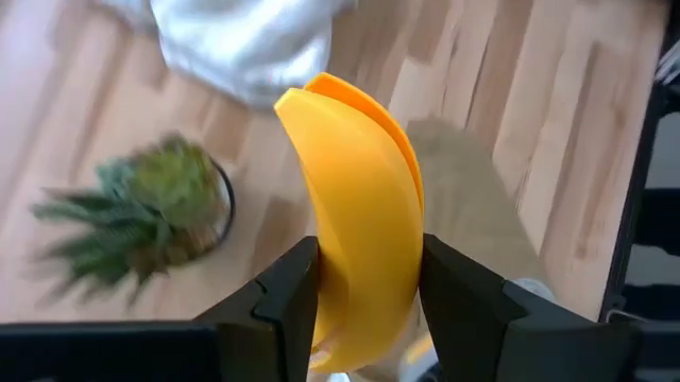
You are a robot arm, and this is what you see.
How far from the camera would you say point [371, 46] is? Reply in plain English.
About 380 mm from the camera.

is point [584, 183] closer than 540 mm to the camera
yes

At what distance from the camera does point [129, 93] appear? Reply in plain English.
Maybe 337 mm.

